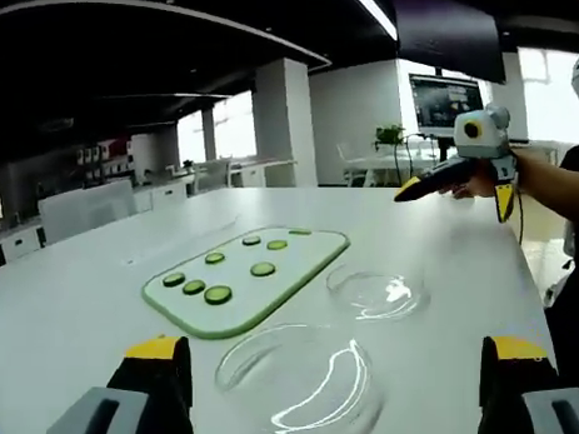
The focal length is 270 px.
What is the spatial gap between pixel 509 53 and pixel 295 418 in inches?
208.56

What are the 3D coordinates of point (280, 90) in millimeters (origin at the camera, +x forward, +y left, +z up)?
(4320, 220, 2221)

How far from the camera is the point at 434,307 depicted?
21.0 cm

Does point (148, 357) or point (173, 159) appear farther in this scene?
point (173, 159)

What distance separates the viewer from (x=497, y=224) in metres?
0.361

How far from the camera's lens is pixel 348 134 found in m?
4.815

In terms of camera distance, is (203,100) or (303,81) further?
(203,100)

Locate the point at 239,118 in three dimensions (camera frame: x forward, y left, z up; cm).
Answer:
(563.2, 118.8, 219.9)

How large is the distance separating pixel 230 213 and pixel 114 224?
0.512 m

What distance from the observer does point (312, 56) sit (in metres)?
4.295

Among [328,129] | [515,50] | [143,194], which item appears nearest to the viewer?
[143,194]

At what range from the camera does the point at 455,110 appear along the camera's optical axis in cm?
81.4

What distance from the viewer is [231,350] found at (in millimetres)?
200

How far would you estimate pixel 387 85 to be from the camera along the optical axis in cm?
415.2

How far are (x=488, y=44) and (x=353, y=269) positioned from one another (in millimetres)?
1152

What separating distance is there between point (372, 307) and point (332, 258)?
128mm

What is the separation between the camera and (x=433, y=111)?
32.30 inches

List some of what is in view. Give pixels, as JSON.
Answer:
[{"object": "white table", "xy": [76, 294]}]
